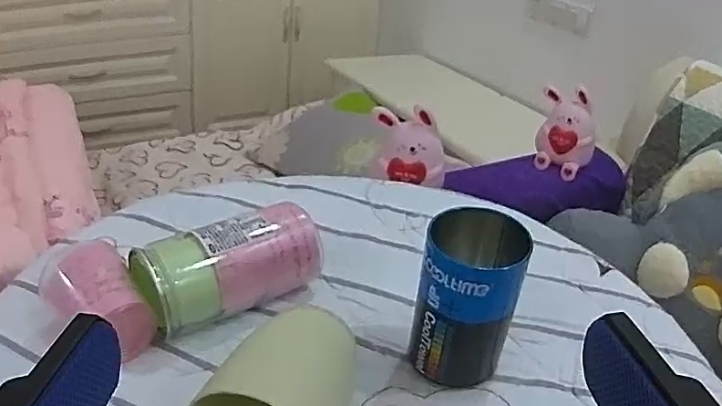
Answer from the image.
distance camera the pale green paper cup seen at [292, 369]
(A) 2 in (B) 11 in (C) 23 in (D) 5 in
B
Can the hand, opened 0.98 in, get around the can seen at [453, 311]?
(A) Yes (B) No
B
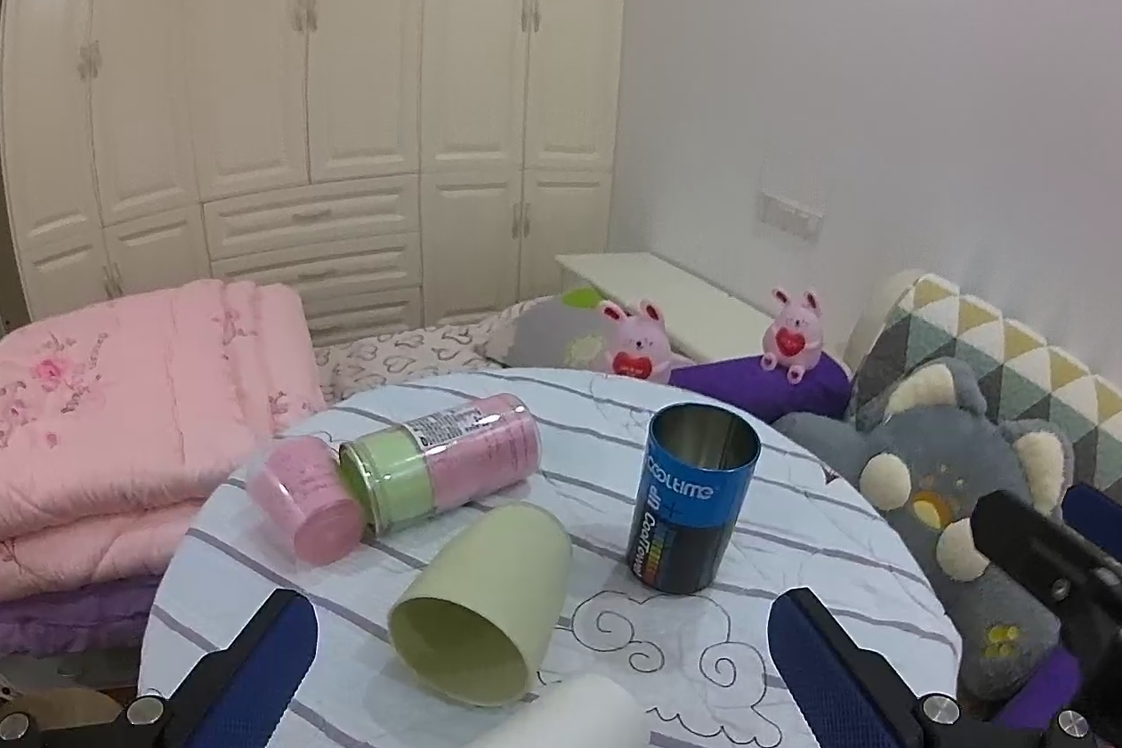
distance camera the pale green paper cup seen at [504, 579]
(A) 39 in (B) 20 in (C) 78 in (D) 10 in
D
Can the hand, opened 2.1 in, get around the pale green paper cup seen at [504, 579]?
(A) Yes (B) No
B
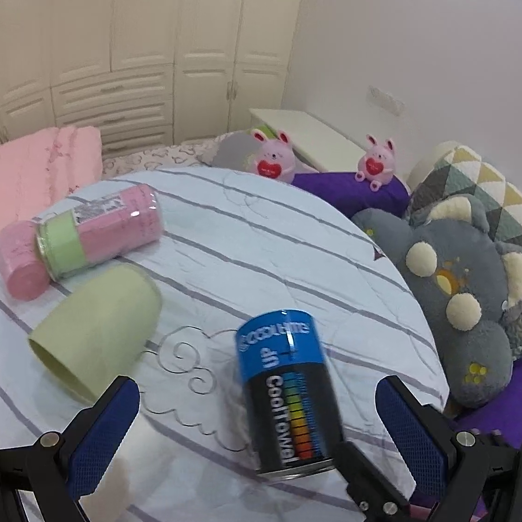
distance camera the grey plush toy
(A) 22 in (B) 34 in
A
